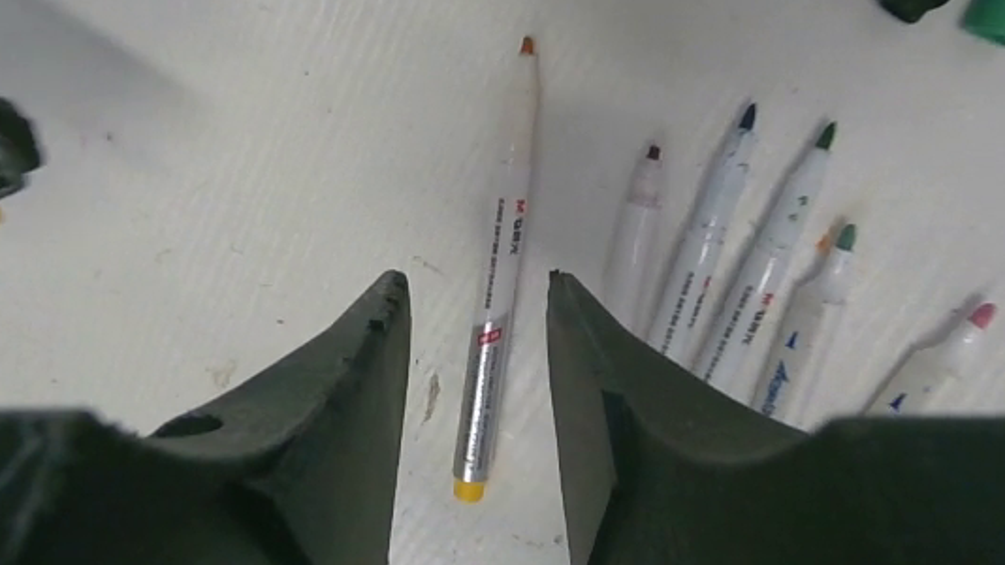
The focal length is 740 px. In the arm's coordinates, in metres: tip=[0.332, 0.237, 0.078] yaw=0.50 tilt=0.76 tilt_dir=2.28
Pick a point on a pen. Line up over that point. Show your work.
Pen: pixel (510, 181)
Spot straight below the gripper: (520, 236)
Gap right in the image: about -0.003 m
Gap up in the image: about 0.015 m
Image right, in the arm's axes = (cos(yaw), sin(yaw)) = (cos(0.50), sin(0.50)) = (0.878, 0.479)
Image up, in the arm's axes = (-sin(yaw), cos(yaw)) = (-0.479, 0.878)
Move = gap right * image right + gap up * image up = -0.003 * (0.878, 0.479) + 0.015 * (-0.479, 0.878) = (-0.010, 0.012) m
Goal = tip + move = (0.332, 0.237) + (-0.010, 0.012) = (0.322, 0.249) m
Distance to move = sqrt((-0.010)^2 + 0.012^2) = 0.016 m
Lined up before moving (within 0.02 m)? 0.016 < 0.02, so yes
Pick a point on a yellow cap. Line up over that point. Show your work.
Yellow cap: pixel (469, 492)
Spot straight below the gripper: (520, 236)
Gap right in the image: about -0.014 m
Gap up in the image: about -0.079 m
Image right, in the arm's axes = (cos(yaw), sin(yaw)) = (cos(0.50), sin(0.50)) = (0.878, 0.479)
Image up, in the arm's axes = (-sin(yaw), cos(yaw)) = (-0.479, 0.878)
Move = gap right * image right + gap up * image up = -0.014 * (0.878, 0.479) + (-0.079) * (-0.479, 0.878) = (0.026, -0.076) m
Goal = tip + move = (0.332, 0.237) + (0.026, -0.076) = (0.358, 0.161) m
Distance to move = sqrt(0.026^2 + (-0.076)^2) = 0.080 m
Lined up before moving (within 0.02 m)? 0.080 >= 0.02, so no
